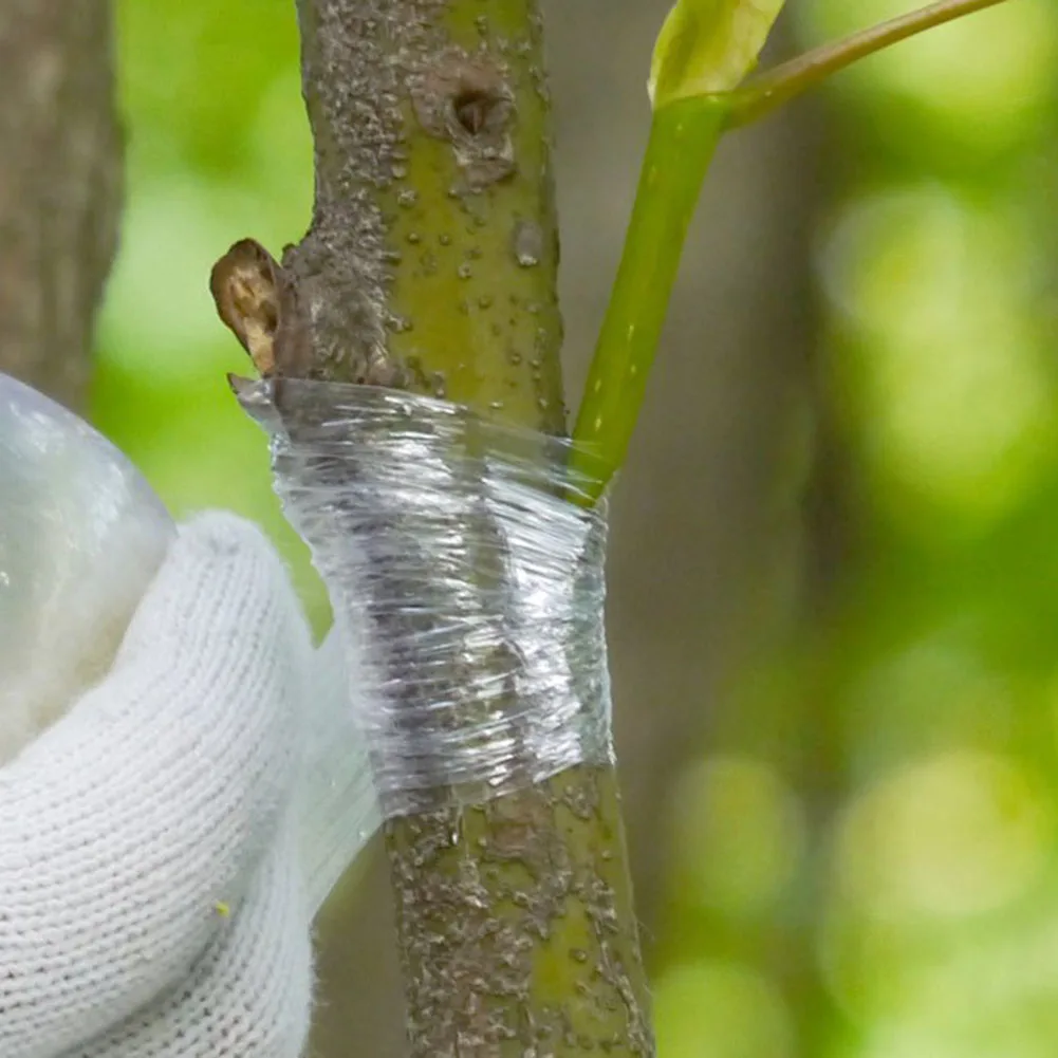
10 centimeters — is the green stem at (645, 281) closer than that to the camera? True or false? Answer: false
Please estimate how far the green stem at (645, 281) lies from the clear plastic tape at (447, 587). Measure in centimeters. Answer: approx. 3.8 centimeters
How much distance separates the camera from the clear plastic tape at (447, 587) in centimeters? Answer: approx. 21.9 centimeters
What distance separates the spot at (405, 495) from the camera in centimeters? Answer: approx. 22.0 centimeters
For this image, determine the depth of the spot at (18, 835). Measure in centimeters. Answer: approx. 19.5 centimeters
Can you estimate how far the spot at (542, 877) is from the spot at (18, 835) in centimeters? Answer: approx. 5.4 centimeters
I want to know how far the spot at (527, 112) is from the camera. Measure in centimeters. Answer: approx. 22.5 centimeters
